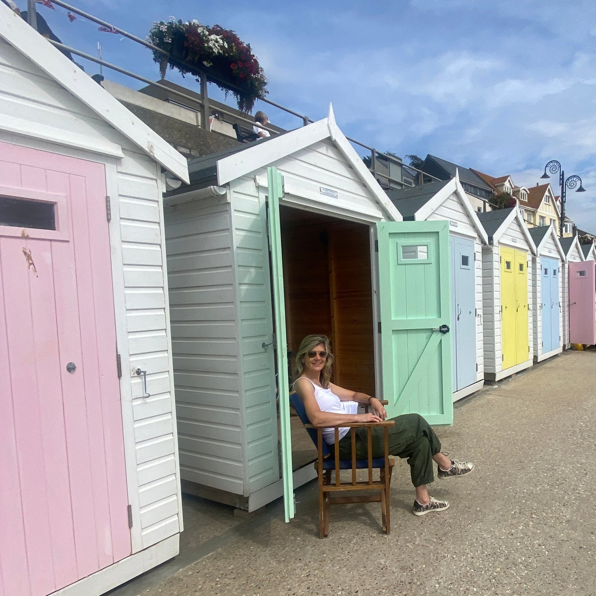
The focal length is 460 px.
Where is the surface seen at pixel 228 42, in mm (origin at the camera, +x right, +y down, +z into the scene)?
(-869, -3182, 5711)

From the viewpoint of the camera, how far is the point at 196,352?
3.40 meters

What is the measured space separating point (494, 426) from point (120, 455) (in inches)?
159

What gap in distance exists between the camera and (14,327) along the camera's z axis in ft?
6.67

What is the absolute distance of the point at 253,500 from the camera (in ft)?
10.4

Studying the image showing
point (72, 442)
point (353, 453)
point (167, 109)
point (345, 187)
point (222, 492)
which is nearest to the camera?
point (72, 442)

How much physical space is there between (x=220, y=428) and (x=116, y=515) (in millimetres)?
981

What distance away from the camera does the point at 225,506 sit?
3.41m

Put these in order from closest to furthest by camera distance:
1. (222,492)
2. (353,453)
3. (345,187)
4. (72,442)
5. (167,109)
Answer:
(72,442)
(353,453)
(222,492)
(345,187)
(167,109)

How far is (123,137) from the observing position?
8.20 ft

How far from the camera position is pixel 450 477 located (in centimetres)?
357

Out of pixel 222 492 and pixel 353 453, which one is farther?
pixel 222 492

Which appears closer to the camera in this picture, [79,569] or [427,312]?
[79,569]

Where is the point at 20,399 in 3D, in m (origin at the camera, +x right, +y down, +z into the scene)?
(-1.24, 0.45, 2.04)

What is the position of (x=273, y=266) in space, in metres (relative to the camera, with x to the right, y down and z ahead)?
(-0.15, -0.19, 2.74)

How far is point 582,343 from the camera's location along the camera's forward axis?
1080 centimetres

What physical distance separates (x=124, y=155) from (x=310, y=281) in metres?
4.04

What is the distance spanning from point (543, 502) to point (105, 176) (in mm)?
3495

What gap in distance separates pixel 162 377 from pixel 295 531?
4.42ft

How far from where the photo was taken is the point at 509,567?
8.03 ft

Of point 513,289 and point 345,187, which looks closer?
point 345,187

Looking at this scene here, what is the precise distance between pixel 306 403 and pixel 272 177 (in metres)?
1.39

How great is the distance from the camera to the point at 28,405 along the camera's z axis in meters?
2.07
